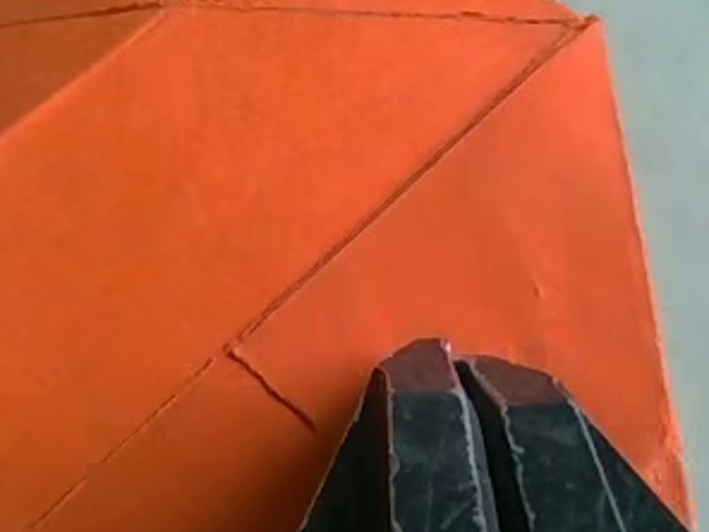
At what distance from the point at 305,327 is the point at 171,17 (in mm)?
53

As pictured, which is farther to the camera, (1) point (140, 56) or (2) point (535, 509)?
(1) point (140, 56)

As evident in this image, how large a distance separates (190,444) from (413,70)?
59 mm

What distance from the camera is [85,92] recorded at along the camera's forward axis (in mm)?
124

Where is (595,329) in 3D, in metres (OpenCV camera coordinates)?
(0.029, 0.008, 0.110)

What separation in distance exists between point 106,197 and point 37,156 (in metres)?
0.01

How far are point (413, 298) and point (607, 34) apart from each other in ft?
0.17

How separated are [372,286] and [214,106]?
0.112 feet

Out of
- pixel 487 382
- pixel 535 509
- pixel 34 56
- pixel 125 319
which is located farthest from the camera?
pixel 34 56

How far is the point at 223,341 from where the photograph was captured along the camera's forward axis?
4.23 inches

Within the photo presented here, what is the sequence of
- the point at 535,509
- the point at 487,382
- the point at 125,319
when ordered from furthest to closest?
the point at 125,319 > the point at 487,382 > the point at 535,509

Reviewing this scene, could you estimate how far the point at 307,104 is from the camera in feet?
0.41

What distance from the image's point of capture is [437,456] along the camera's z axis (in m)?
0.07

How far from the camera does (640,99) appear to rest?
126mm

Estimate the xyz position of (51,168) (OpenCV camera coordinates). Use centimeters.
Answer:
(-3.8, -1.2, 11.8)

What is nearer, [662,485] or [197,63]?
[662,485]

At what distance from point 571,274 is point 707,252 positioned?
18 mm

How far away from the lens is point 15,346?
0.350 feet

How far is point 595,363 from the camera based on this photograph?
108 millimetres

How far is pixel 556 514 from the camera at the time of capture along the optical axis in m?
0.07

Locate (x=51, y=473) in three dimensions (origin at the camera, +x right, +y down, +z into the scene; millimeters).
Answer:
(-32, 22, 100)

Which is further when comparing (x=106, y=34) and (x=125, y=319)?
(x=106, y=34)

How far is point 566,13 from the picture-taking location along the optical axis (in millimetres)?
133
